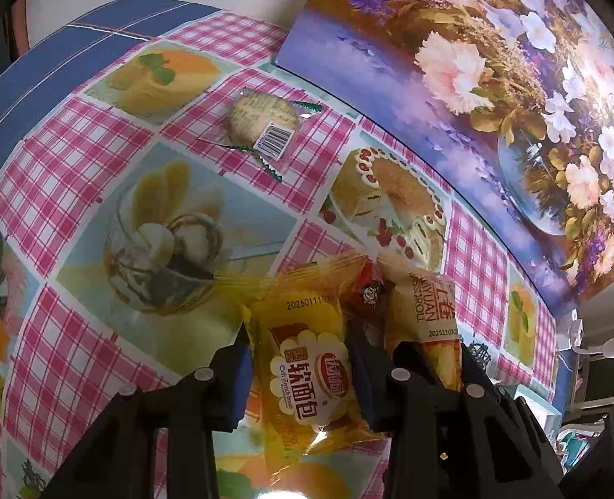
checking depth order, point (x=388, y=252) or point (x=401, y=171) nearer the camera?
Answer: Point (x=388, y=252)
How far back from the lens is point (x=169, y=308)?
Answer: 0.121m
Find the distance between point (x=493, y=204) and the camera.
Answer: 0.237m
